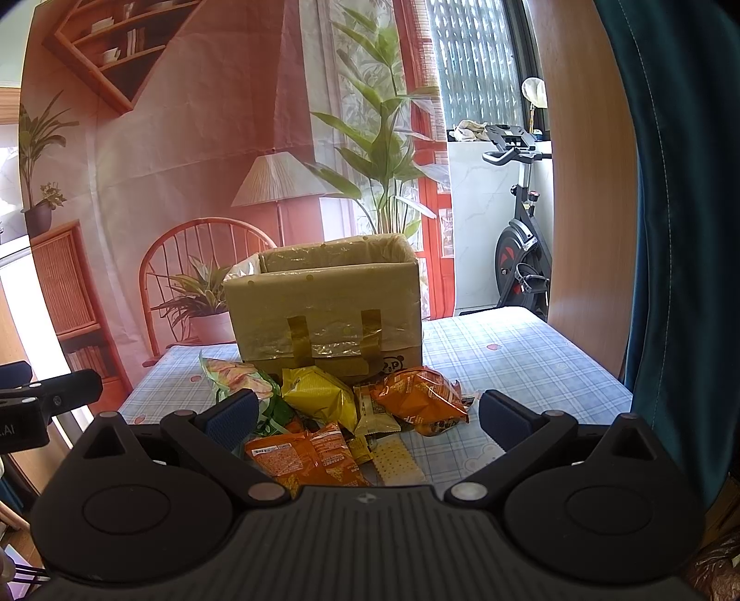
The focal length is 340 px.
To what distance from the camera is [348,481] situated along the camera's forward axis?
0.353m

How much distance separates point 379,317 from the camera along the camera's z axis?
51.6 centimetres

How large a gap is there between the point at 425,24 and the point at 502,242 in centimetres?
122.8

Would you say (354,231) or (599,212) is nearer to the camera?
(599,212)

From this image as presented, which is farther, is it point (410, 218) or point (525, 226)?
point (525, 226)

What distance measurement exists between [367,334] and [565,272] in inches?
18.82

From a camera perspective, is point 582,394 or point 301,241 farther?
point 301,241

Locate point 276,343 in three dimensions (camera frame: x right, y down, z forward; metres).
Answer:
(-0.144, 0.053, 0.532)

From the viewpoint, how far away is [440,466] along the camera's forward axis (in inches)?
15.82

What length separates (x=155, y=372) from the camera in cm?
69.4

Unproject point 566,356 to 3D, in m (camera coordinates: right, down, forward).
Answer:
(0.379, 0.089, 0.576)

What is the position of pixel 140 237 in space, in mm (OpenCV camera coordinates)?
(-574, -182, 726)

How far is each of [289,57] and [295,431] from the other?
85.0cm

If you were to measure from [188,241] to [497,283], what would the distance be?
1.569 m

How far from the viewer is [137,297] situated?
76.9cm

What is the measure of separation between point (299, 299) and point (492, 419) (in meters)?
0.421

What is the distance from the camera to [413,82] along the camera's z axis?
0.811m

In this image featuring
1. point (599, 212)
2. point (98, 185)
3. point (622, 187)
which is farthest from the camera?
point (98, 185)

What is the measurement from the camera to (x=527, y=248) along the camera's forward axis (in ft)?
4.606

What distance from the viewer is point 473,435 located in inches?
17.45

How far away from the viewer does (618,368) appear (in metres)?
0.500

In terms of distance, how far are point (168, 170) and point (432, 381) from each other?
76.5 cm

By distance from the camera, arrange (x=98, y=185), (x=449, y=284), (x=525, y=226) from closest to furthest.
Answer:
(x=98, y=185)
(x=449, y=284)
(x=525, y=226)
